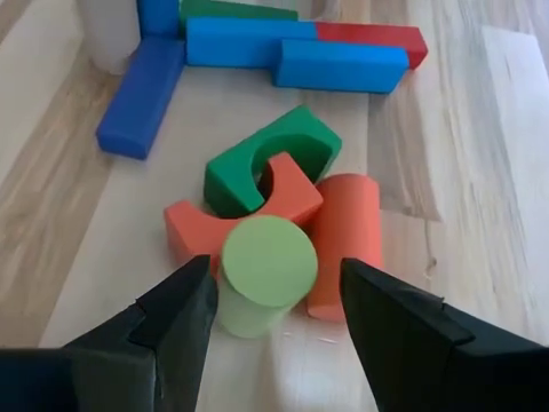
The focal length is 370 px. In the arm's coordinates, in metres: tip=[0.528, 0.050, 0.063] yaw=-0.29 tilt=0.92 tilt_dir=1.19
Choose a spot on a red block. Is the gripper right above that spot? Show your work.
Red block: pixel (379, 34)
Going straight down, the gripper lands at: (279, 273)
Error right in the picture ≈ 0.079 m
Error up in the picture ≈ 0.177 m
Picture right, in the arm's axes = (cos(yaw), sin(yaw)) = (cos(-0.29), sin(-0.29)) = (0.958, -0.286)
Picture up, in the arm's axes = (-sin(yaw), cos(yaw)) = (0.286, 0.958)
Move = error right × picture right + error up × picture up = 0.079 × (0.958, -0.286) + 0.177 × (0.286, 0.958) = (0.126, 0.147) m
Target = tip + move = (0.528, 0.050) + (0.126, 0.147) = (0.654, 0.197) m
Length of the move = √(0.126² + 0.147²) = 0.194 m
Lined up (within 0.02 m)? 0.194 ≥ 0.02, so no
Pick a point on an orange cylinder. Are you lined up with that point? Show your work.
Orange cylinder: pixel (345, 224)
Going straight down, the gripper lands at: (279, 273)
Error right in the picture ≈ 0.037 m
Error up in the picture ≈ 0.035 m
Picture right, in the arm's axes = (cos(yaw), sin(yaw)) = (cos(-0.29), sin(-0.29)) = (0.958, -0.286)
Picture up, in the arm's axes = (-sin(yaw), cos(yaw)) = (0.286, 0.958)
Move = error right × picture right + error up × picture up = 0.037 × (0.958, -0.286) + 0.035 × (0.286, 0.958) = (0.045, 0.023) m
Target = tip + move = (0.528, 0.050) + (0.045, 0.023) = (0.573, 0.073) m
Length of the move = √(0.045² + 0.023²) = 0.051 m
Lined up (within 0.02 m)? 0.051 ≥ 0.02, so no
